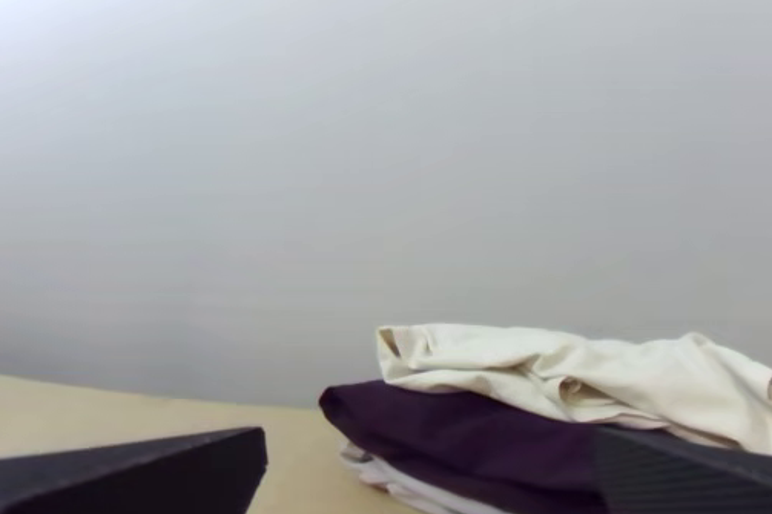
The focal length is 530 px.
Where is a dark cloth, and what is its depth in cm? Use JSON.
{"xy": [487, 450], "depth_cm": 34.0}
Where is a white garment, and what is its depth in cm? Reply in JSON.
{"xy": [686, 387], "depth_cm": 30.0}
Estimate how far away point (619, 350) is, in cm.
37.9
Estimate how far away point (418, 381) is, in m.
0.37
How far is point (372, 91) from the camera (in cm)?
63.5
